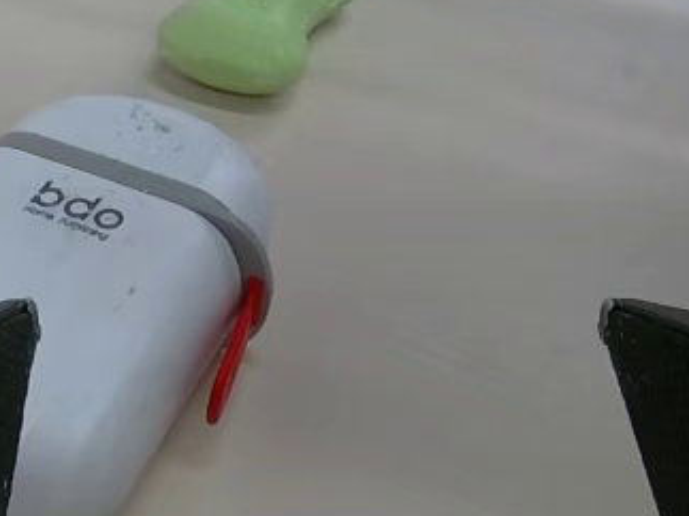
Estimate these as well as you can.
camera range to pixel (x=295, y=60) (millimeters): 273
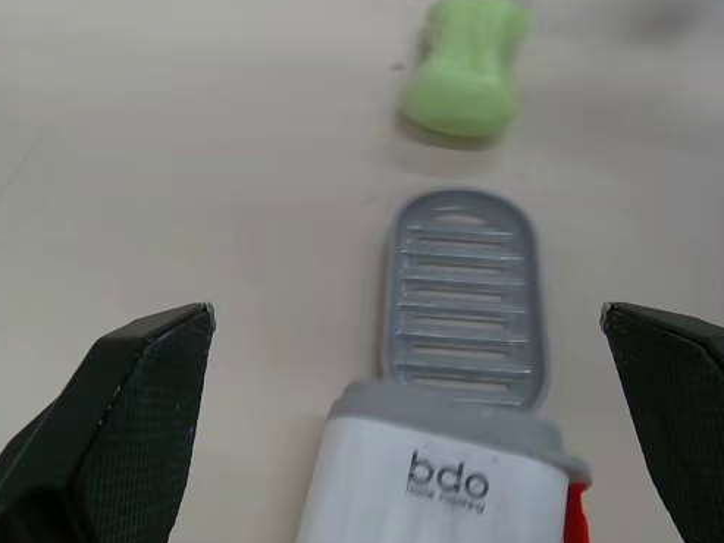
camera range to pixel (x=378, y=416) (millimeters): 143
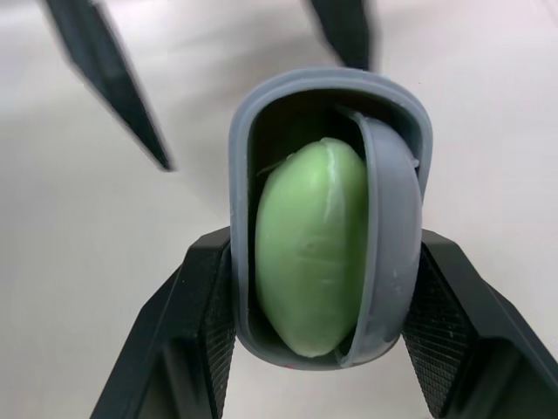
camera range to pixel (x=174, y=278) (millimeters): 66
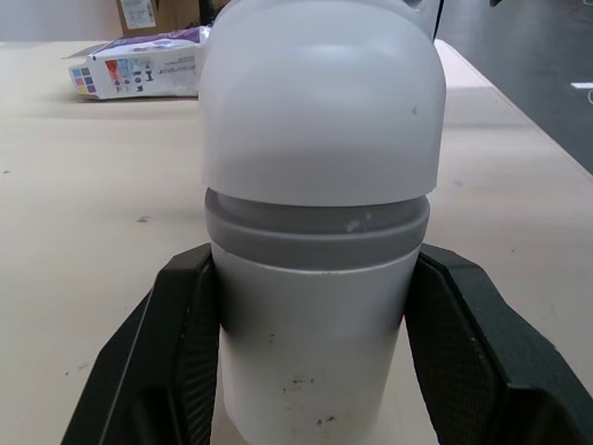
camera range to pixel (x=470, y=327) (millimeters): 68
